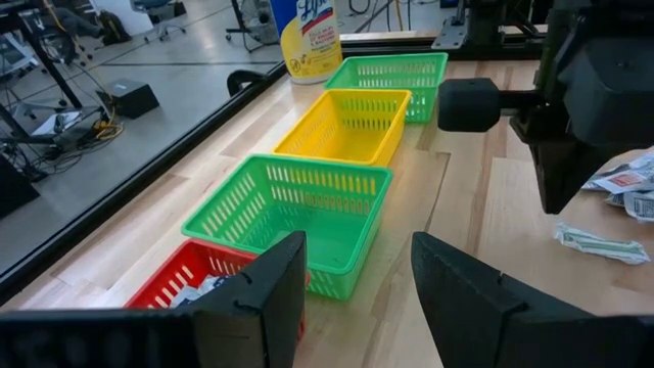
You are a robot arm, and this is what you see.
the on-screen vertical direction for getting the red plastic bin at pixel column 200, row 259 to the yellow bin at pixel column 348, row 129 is up
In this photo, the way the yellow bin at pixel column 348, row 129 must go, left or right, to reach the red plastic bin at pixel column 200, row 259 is left.
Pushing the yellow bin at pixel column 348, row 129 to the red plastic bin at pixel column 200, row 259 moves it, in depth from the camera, closer
